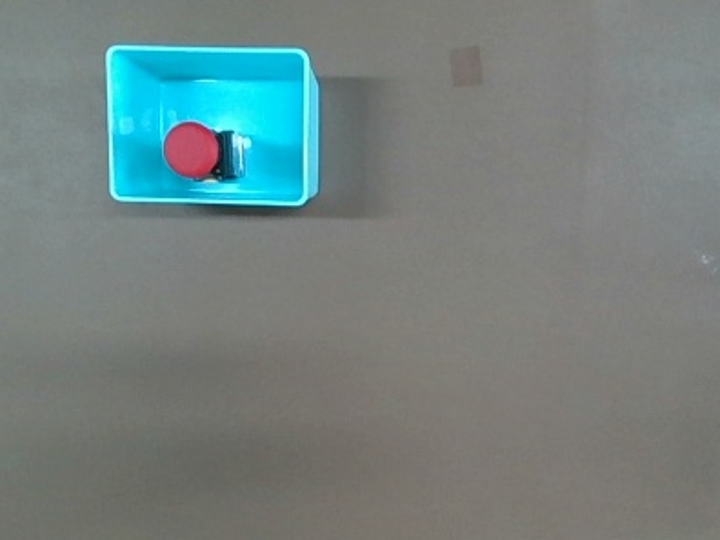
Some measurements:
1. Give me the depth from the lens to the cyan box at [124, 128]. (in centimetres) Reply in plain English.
The depth of the cyan box at [124, 128] is 54.6 centimetres.
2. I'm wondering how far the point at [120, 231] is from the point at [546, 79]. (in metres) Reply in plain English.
The point at [546, 79] and the point at [120, 231] sit about 0.366 metres from each other.
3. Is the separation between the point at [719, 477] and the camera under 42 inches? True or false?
true
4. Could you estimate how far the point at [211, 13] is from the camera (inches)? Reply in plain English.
Looking through the camera, the point at [211, 13] is about 23.0 inches away.
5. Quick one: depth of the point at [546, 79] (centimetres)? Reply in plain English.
In camera coordinates, the point at [546, 79] has a depth of 55.1 centimetres.
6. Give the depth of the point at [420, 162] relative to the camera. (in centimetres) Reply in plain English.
The point at [420, 162] is at a depth of 56.9 centimetres.
